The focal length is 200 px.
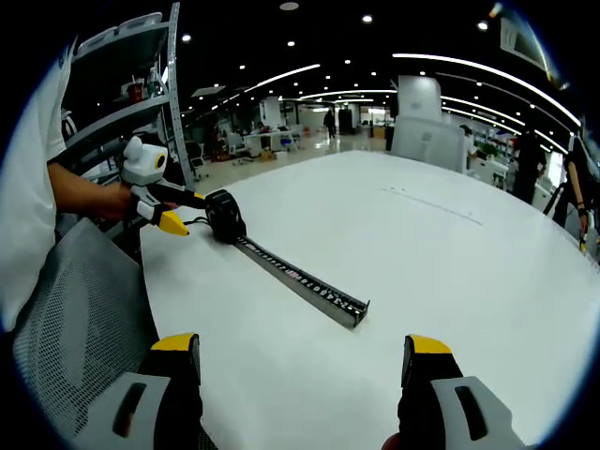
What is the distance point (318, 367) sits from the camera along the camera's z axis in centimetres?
14.6

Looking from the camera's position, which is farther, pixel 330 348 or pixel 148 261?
pixel 148 261

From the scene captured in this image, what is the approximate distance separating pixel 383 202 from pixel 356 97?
5993 mm

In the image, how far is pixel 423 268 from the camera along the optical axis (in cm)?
22.9

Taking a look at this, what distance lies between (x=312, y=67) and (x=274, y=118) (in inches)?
78.33

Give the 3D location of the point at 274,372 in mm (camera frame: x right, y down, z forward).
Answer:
(-26, 119, 144)

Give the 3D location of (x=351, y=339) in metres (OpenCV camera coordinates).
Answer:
(0.045, 0.096, 0.166)

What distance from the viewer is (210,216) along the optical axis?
1.126 ft

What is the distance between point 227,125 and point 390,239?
6.107 meters

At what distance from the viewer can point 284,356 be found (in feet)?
0.515

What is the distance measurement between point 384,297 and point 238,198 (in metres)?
0.466

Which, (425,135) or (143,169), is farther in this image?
(425,135)

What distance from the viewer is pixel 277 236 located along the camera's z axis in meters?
0.337

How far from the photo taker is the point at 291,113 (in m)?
5.028

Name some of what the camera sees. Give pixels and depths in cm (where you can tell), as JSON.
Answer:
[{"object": "mesh chair", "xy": [75, 328]}, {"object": "blade", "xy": [297, 277], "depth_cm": 23.9}]

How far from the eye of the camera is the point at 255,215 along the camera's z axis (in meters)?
0.425

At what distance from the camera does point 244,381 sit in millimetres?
136

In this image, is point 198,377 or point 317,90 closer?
point 198,377
